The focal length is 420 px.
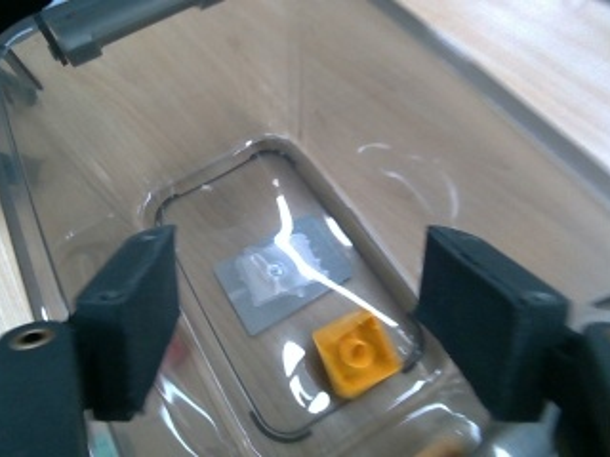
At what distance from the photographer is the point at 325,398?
0.720ft

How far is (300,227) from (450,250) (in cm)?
17.8

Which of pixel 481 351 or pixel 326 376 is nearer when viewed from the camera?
pixel 481 351

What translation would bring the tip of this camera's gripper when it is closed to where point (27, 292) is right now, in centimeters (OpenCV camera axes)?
(-8.0, 1.2, 0.2)

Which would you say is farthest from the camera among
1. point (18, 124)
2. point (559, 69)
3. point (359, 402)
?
point (559, 69)

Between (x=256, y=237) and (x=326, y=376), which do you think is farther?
(x=256, y=237)

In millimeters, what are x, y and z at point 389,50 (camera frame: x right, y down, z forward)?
(37, -78, 185)

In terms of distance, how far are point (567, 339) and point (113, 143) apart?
9.73 inches

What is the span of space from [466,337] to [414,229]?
0.584 feet

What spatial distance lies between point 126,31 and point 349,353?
203mm

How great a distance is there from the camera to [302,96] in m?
0.302

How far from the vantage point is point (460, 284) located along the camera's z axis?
0.088m

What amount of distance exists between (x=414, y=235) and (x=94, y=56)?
20.4 centimetres

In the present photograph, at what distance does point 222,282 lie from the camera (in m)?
0.250

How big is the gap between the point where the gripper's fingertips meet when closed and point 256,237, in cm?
15.4

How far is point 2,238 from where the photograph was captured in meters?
0.268

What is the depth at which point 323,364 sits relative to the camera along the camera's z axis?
0.745 feet

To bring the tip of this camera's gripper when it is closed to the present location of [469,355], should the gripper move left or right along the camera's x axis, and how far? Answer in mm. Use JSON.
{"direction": "right", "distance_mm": 35}

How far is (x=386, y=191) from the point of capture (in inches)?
10.70

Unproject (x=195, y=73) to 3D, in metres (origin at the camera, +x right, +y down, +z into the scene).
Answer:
(-0.072, -0.102, 0.265)

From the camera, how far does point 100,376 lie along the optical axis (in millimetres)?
71

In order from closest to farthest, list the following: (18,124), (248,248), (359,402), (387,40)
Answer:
(18,124)
(387,40)
(359,402)
(248,248)

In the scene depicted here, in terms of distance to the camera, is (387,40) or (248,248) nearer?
(387,40)

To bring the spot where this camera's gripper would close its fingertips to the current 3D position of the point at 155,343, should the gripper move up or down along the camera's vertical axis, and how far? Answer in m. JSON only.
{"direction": "down", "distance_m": 0.018}

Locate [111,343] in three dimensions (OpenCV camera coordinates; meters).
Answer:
(-0.034, 0.020, 0.069)

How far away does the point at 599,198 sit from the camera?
126 mm

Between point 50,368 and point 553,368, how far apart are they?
0.267ft
